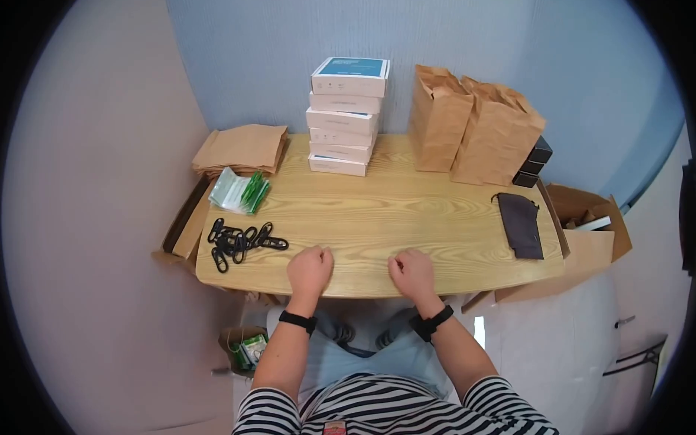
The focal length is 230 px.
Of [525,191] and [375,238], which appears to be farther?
[525,191]

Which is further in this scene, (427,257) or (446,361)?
(427,257)

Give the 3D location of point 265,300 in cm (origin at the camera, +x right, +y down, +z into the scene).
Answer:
(-48.5, 48.5, 122.0)

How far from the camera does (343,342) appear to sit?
100.4 cm

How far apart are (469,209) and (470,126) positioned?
246mm

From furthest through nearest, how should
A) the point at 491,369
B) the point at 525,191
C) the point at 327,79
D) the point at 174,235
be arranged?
the point at 525,191 > the point at 174,235 > the point at 327,79 > the point at 491,369

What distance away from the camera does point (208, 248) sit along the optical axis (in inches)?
21.87

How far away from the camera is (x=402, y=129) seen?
2.727 feet

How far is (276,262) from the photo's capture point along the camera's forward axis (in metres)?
0.544

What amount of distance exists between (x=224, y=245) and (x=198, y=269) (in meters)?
0.105

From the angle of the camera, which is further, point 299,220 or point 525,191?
point 525,191

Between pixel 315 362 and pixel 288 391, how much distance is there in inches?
9.18

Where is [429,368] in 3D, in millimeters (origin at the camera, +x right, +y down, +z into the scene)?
(214, 401, 477)

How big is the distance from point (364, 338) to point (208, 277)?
34.48 inches

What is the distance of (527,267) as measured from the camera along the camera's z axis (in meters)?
0.510

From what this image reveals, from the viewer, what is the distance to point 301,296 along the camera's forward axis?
449mm

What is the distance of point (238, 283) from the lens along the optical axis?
1.662ft

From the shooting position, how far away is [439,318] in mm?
410

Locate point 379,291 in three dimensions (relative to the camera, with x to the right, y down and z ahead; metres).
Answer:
(0.074, 0.172, 0.508)

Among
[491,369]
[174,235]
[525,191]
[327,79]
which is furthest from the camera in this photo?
[525,191]

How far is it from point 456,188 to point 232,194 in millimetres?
705

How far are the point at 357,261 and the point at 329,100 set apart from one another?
1.324 feet

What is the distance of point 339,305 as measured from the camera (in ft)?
3.776
